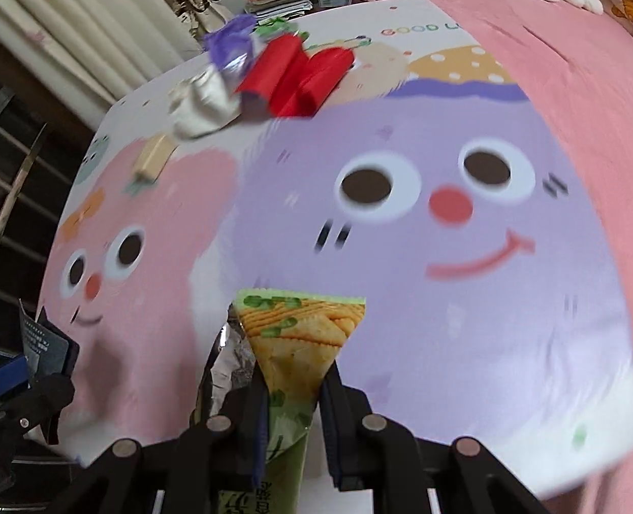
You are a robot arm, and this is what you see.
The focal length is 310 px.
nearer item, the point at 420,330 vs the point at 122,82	the point at 420,330
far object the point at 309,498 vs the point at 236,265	the point at 236,265
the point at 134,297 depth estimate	0.258 m
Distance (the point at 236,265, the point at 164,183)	0.158 m
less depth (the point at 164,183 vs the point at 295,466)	the point at 295,466
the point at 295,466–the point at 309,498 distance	0.091 m
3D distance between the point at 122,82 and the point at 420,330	0.754 m
